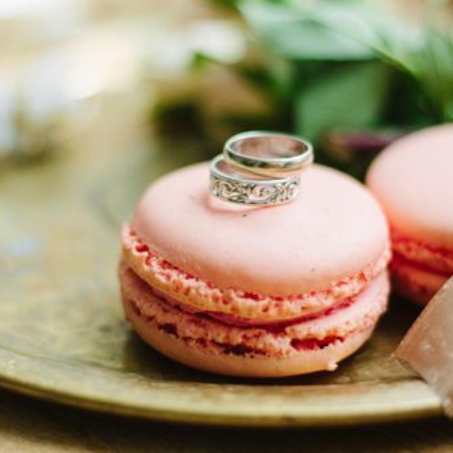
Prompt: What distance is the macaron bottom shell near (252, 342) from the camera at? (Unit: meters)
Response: ~0.27 meters

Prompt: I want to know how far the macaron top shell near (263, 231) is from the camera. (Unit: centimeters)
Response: ~27 centimeters

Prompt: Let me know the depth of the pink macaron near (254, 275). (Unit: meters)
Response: ~0.26 meters

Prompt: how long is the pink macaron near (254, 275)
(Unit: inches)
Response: ~2 inches

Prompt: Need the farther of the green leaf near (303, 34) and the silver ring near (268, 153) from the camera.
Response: the green leaf

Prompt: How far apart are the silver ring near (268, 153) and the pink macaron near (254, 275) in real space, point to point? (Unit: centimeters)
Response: ~4 centimeters

